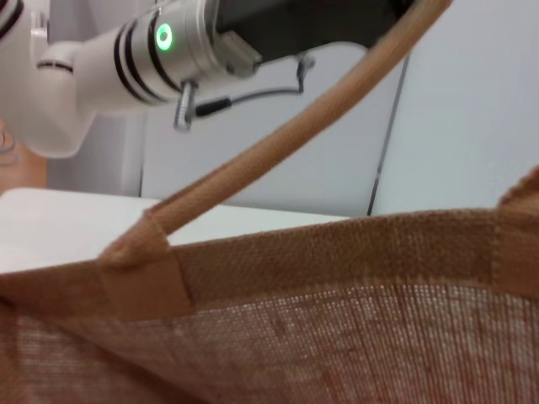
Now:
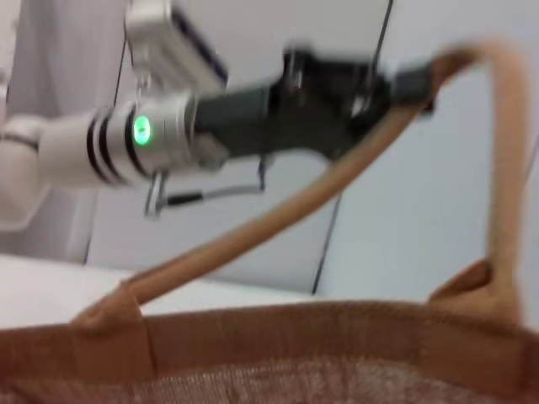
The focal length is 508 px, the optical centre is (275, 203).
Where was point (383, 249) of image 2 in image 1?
[442, 168]
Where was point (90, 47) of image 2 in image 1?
out of view
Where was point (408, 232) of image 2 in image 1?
[469, 148]
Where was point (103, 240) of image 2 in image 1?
[155, 172]
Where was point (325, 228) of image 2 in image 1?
[378, 150]
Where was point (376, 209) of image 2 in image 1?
[434, 126]
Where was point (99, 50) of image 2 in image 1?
out of view
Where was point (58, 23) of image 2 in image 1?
out of view
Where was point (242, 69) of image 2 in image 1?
out of view
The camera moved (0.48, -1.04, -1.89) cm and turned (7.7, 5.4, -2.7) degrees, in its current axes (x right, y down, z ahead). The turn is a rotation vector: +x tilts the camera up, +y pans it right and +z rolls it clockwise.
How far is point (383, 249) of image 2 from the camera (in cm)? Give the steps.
In image 1: (442, 168)
Lens distortion: small
Corrected for the turn = (442, 168) rotated by (-7.7, -5.4, 2.7) degrees = (390, 243)
Disparity in x = 390 − 383 = 7 px, too small to triangulate
Estimated depth ≈ 76.8 cm
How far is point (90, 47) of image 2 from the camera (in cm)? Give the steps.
In image 1: out of view, so can't triangulate
Estimated depth ≈ 75.6 cm
